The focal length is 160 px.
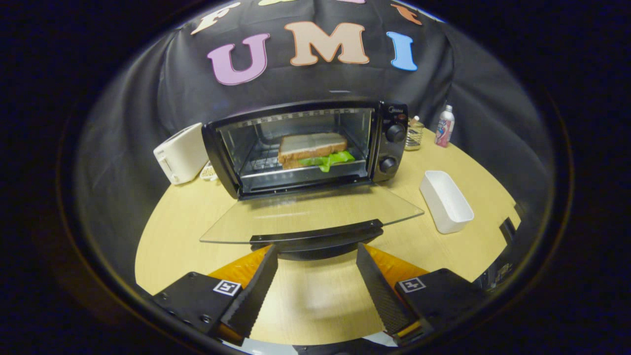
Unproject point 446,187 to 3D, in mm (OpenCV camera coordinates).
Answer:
(270, 8, 265)

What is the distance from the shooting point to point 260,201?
1.037ft

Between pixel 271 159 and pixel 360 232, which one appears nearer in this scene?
pixel 360 232

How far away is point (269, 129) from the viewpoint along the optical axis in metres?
0.370

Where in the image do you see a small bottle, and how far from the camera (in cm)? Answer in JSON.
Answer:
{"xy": [444, 126], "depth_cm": 44.1}

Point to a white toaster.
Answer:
[181, 153]

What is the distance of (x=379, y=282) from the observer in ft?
0.256

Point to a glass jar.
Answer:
[414,133]

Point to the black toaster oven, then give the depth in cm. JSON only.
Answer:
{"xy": [389, 147], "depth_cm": 26.3}

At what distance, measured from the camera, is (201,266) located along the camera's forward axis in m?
0.179

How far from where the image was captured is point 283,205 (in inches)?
11.94

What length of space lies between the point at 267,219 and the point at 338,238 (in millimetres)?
165

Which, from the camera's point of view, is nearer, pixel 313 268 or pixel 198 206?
pixel 313 268

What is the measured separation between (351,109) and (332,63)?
0.511 meters

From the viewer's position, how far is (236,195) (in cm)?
28.5

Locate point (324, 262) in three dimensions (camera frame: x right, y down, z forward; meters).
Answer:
(0.007, 0.125, 0.201)

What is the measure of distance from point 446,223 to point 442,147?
1.647 ft

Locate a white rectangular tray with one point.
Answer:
(446,201)

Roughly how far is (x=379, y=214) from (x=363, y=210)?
0.030 meters

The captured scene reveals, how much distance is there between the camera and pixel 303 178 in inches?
11.94

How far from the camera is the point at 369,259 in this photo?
0.370ft

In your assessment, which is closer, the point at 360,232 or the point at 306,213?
the point at 360,232
